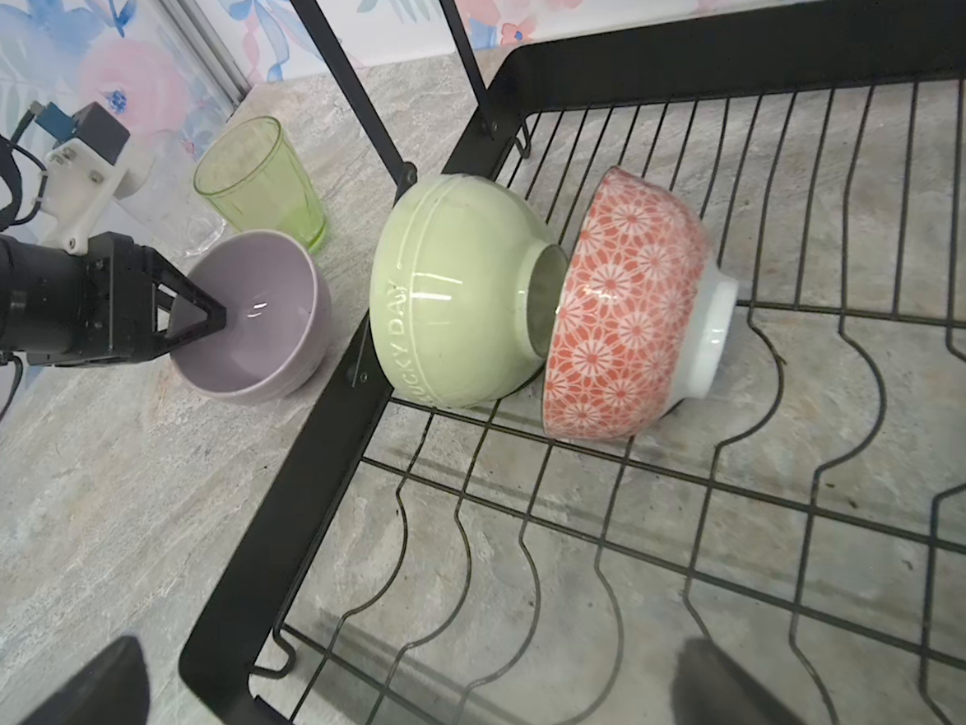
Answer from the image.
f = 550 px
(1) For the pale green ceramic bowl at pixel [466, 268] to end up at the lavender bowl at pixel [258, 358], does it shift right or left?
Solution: Left.
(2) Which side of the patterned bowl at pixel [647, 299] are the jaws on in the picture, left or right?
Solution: Left.
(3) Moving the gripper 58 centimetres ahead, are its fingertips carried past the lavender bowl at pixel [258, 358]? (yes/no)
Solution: Yes.
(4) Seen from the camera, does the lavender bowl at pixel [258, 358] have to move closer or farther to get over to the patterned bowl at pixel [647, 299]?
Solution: Closer.
